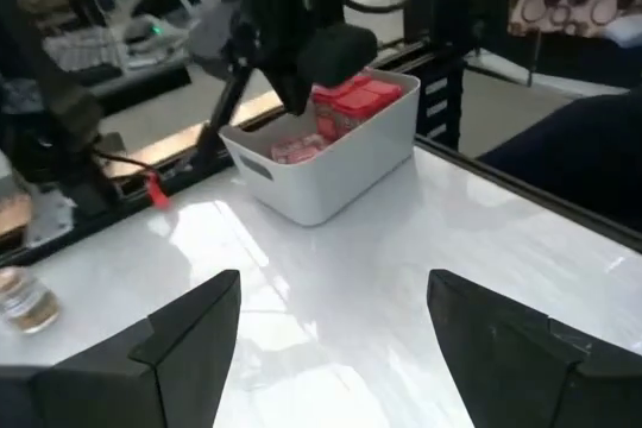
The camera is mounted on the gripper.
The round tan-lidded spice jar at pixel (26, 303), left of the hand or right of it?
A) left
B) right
A) left
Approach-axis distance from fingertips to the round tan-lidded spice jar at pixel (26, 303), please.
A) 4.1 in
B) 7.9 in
B) 7.9 in
